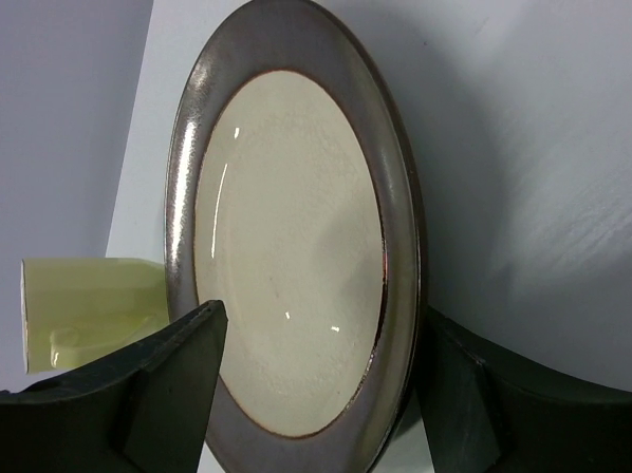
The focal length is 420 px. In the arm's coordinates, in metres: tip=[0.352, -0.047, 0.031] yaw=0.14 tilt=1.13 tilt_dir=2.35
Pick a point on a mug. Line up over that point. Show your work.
Mug: at (85, 311)
Spot straight below the gripper: (358, 303)
Offset right in the picture ~ -0.201 m
Offset up in the picture ~ -0.024 m
Picture right, in the arm's axes = (cos(yaw), sin(yaw)) = (cos(0.14), sin(0.14)) = (0.990, 0.140)
Picture up, in the arm's axes = (-sin(yaw), cos(yaw)) = (-0.140, 0.990)
Move = offset right * picture right + offset up * picture up = -0.201 * (0.990, 0.140) + (-0.024) * (-0.140, 0.990) = (-0.196, -0.052) m
Target = tip + move = (0.352, -0.047) + (-0.196, -0.052) = (0.156, -0.099) m
Distance to move = sqrt((-0.196)**2 + (-0.052)**2) = 0.203 m
Already lined up (within 0.02 m)? 0.203 >= 0.02, so no
